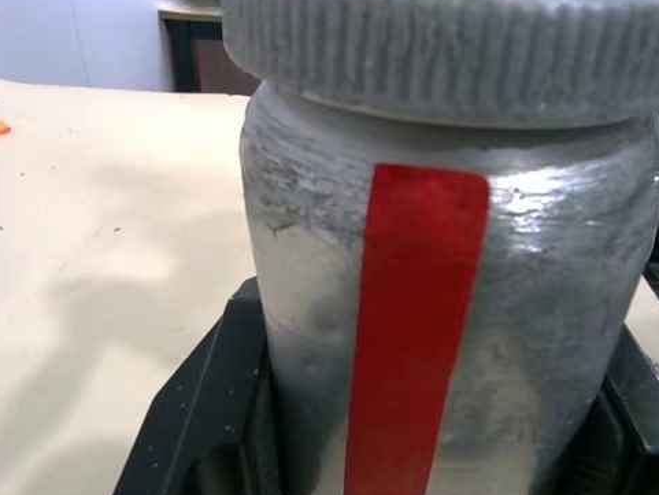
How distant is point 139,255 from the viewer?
0.341 metres

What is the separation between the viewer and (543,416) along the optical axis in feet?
0.194

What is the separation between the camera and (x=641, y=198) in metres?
0.055

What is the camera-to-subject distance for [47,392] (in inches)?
9.77

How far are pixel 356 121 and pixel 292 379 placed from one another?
0.100 feet

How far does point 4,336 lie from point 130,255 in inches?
3.31

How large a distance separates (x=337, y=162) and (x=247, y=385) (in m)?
0.029

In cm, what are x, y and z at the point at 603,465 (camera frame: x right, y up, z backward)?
(3.2, -2.5, -6.0)

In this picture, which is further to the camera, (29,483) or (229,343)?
(29,483)

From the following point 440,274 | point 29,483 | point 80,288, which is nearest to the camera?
point 440,274

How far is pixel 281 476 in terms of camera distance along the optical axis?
7.5 centimetres

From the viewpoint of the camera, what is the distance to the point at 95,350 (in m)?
0.272

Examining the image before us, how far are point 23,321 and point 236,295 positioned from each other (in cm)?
25.7

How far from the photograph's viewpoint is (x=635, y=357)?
66mm

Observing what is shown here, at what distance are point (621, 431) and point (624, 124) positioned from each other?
0.111 ft

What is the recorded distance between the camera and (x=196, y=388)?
0.065m

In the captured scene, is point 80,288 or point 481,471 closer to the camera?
point 481,471

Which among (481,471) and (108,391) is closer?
(481,471)

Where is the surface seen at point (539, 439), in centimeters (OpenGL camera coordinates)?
(2.4, -2.2, -6.1)

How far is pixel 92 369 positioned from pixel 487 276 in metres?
0.251

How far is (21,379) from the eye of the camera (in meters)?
0.255

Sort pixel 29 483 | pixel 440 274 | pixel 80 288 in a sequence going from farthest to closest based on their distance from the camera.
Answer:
pixel 80 288 → pixel 29 483 → pixel 440 274

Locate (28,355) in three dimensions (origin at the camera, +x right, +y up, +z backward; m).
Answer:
(-0.145, -0.052, -0.267)
